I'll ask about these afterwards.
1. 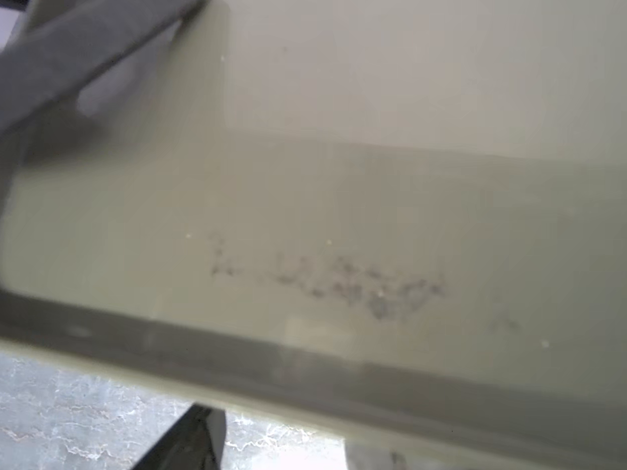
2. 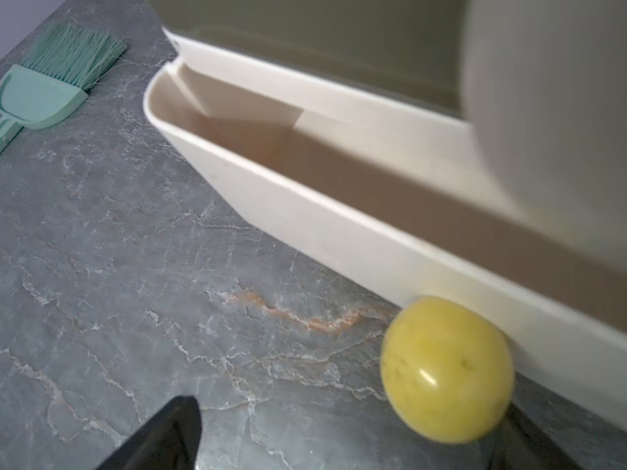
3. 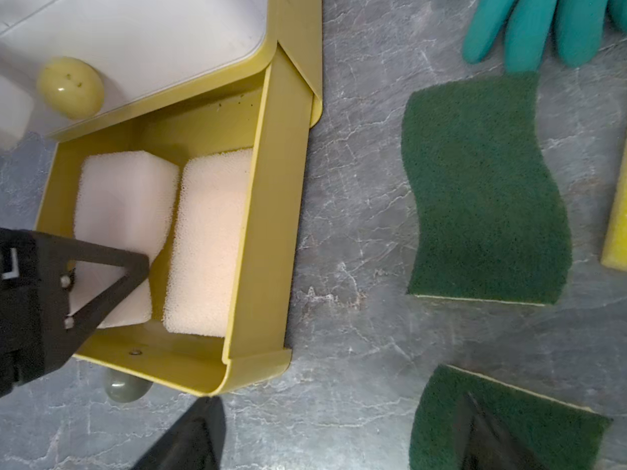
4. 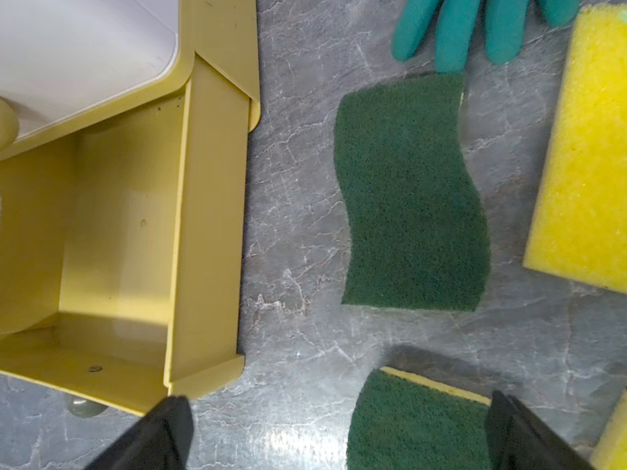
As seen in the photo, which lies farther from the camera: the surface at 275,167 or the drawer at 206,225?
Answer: surface at 275,167
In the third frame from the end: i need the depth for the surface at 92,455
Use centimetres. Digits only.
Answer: 20.4
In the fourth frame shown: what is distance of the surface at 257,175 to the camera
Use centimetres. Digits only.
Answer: 23.7
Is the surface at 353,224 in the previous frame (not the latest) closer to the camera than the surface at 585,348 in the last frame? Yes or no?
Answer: No
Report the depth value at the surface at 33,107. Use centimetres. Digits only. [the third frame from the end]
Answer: 34.4
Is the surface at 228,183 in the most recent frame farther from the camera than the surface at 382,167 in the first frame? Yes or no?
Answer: Yes
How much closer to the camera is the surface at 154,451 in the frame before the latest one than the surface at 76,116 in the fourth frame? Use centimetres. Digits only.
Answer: 12.0
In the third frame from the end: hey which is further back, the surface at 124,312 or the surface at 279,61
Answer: surface at 124,312
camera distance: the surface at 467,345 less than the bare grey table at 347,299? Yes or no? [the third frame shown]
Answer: Yes
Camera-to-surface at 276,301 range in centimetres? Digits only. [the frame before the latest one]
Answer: 20.3
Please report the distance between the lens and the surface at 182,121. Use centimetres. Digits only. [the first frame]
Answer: 8.1
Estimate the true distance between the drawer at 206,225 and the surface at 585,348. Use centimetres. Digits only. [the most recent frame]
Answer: 20.0
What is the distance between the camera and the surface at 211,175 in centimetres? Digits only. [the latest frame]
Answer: 20.0
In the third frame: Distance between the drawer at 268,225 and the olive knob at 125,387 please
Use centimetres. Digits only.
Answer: 13.3
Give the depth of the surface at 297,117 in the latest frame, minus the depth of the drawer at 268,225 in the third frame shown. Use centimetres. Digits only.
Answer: 3.4
